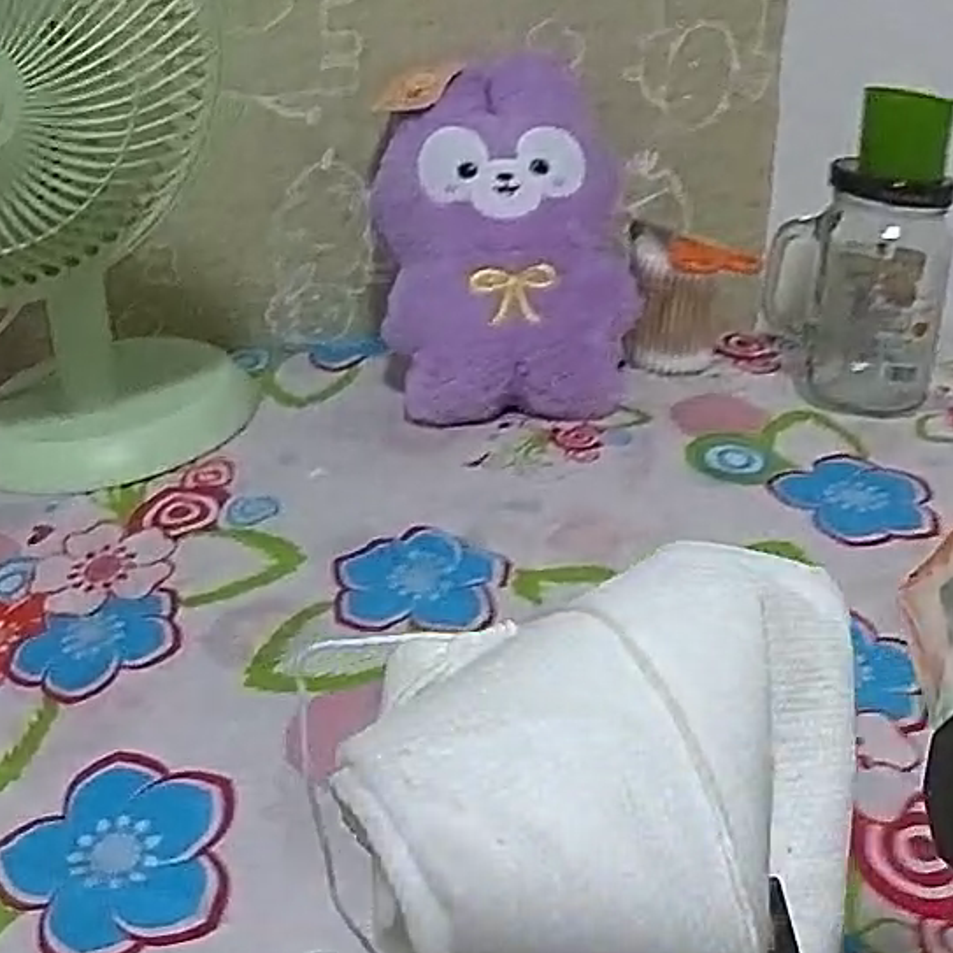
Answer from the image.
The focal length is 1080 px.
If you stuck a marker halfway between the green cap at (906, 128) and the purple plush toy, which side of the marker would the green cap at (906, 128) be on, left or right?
Right.
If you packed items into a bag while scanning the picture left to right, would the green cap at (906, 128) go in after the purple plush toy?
Yes.
